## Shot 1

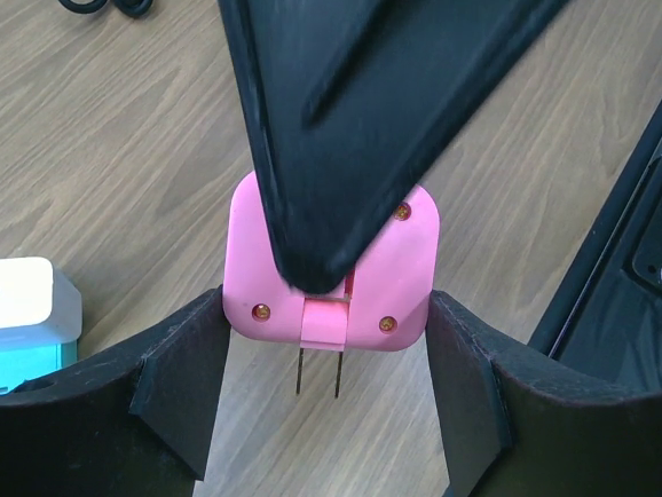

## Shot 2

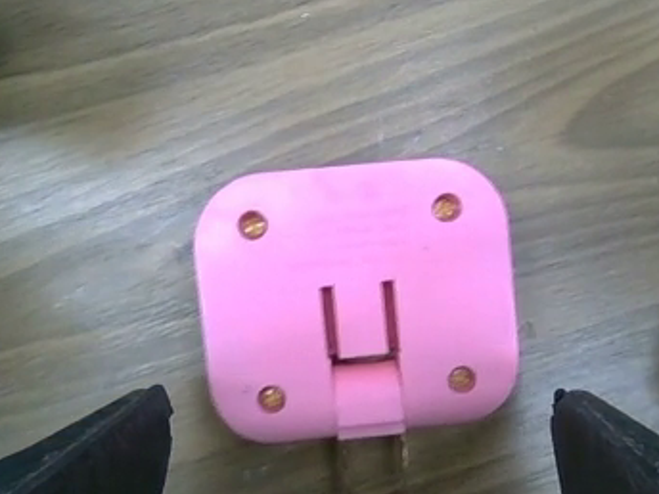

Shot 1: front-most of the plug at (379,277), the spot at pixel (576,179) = The plug at (379,277).
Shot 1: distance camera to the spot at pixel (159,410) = 9.1 cm.
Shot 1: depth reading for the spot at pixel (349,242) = 7.9 cm.
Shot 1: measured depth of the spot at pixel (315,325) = 13.9 cm.
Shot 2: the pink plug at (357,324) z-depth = 15.2 cm.
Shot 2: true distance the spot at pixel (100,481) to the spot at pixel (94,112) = 8.6 cm.
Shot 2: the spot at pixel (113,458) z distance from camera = 12.5 cm.
